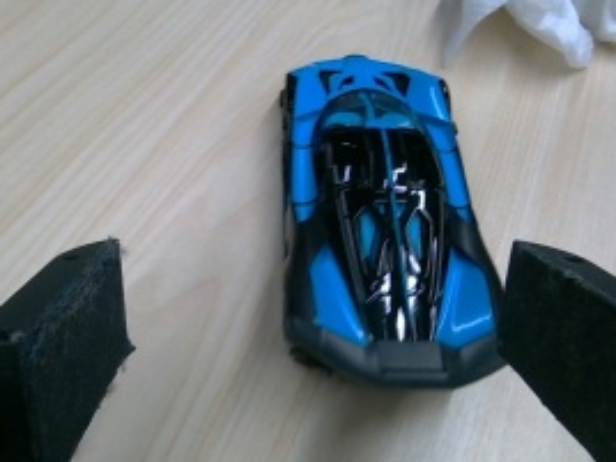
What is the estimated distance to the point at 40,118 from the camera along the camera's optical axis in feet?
0.698

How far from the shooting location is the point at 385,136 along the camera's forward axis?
176 millimetres

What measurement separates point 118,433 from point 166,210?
8.3 centimetres

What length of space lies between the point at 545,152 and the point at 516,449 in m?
0.127

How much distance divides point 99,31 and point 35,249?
0.426 feet

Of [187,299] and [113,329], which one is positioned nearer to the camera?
[113,329]

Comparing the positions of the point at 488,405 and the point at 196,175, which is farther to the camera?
the point at 196,175

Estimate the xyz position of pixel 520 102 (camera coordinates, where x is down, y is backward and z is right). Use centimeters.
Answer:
(-6.0, -23.9, 9.8)

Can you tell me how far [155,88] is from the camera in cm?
22.8

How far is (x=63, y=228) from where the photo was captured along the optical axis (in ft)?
0.604

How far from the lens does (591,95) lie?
9.65 inches

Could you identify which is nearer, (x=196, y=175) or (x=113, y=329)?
(x=113, y=329)

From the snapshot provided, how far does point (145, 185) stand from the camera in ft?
0.649

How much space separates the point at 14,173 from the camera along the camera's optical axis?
196 mm

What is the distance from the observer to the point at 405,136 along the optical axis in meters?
0.177

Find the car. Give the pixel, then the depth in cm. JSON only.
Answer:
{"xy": [380, 221], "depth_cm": 15.8}

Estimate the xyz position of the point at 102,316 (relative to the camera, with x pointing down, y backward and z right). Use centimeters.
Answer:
(1.5, -8.4, -3.6)

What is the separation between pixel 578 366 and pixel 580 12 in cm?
24.7
